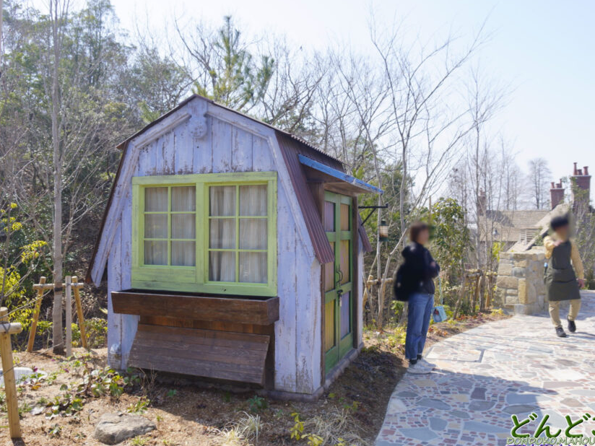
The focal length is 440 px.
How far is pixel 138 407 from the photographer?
435 cm

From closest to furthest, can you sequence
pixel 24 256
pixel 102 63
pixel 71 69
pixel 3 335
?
pixel 3 335, pixel 24 256, pixel 71 69, pixel 102 63

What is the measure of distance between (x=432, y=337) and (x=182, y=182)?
16.5 ft

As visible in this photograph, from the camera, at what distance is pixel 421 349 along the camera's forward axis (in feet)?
19.0

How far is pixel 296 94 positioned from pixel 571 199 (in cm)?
1168

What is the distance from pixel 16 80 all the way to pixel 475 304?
35.8ft

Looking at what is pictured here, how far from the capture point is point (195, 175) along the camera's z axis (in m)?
4.77

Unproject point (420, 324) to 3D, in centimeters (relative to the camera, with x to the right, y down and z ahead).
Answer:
(150, 124, 545)

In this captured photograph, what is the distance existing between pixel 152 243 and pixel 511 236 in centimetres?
2943

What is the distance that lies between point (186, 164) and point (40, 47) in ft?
18.8

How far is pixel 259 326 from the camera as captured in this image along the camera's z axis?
180 inches

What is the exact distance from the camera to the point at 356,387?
16.6 feet

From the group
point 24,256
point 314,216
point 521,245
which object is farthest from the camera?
point 521,245

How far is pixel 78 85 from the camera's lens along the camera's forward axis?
25.8 feet

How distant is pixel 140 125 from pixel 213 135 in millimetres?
10329

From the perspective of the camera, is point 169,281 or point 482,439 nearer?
point 482,439

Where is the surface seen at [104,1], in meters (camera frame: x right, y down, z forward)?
(-7.89, -9.06, 17.69)

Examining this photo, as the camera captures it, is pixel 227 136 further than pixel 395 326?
No

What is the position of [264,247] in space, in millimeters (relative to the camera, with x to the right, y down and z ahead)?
(-351, 264, 4664)

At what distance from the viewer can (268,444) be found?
3662 mm

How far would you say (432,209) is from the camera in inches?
375

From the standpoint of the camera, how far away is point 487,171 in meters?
12.5

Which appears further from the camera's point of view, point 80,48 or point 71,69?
point 80,48
